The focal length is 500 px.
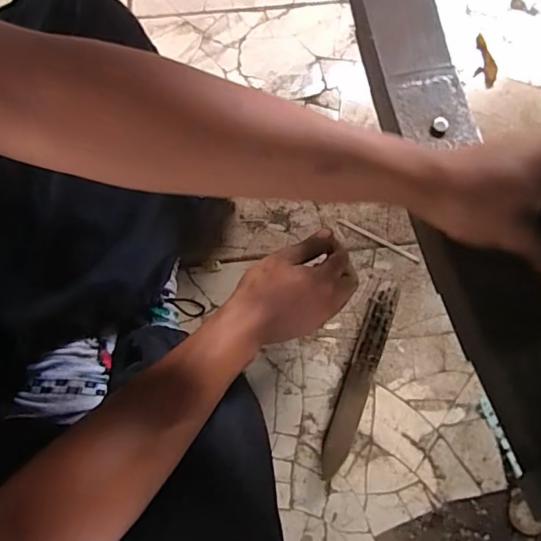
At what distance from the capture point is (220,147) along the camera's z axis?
318 millimetres

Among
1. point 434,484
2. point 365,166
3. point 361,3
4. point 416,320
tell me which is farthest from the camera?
point 416,320

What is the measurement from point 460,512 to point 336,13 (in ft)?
2.21

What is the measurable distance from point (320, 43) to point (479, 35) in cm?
22.6

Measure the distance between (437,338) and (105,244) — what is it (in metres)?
0.39

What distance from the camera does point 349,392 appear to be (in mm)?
555

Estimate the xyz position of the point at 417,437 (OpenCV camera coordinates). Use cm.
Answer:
(16.4, 18.6, 55.9)

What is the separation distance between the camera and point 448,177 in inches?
12.28

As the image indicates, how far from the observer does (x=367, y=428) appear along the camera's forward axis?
562 mm

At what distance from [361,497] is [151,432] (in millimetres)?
279

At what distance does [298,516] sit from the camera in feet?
1.75

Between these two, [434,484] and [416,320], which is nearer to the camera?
[434,484]

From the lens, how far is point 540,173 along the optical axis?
0.30 meters

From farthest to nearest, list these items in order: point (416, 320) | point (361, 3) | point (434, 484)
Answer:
point (416, 320) → point (434, 484) → point (361, 3)

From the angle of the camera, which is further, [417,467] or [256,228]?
[256,228]

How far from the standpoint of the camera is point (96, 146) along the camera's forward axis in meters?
0.31

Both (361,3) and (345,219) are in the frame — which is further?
(345,219)

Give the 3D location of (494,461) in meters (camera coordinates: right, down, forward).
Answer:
(0.245, 0.210, 0.551)

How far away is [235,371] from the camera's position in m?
0.45

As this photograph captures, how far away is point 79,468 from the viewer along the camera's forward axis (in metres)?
0.35

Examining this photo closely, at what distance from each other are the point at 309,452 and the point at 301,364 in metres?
0.10

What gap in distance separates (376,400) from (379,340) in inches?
2.72

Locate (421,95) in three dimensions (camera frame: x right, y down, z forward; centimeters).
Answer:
(12.3, -14.2, 40.7)
